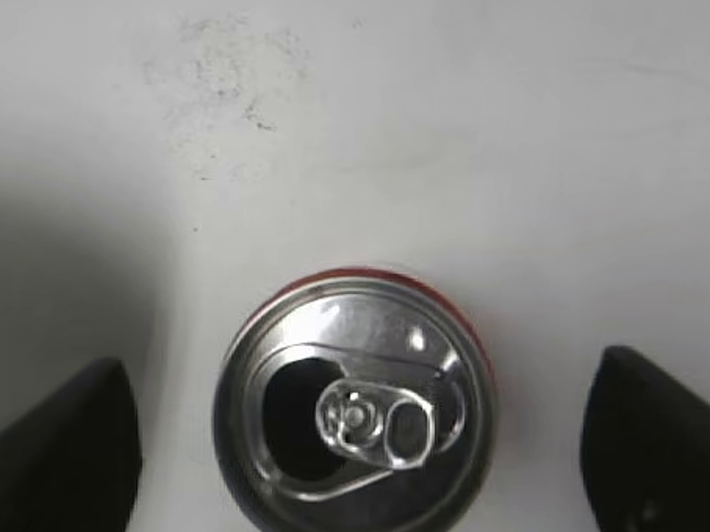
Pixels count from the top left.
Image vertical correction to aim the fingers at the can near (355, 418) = down
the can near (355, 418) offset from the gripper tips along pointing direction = 0.7in
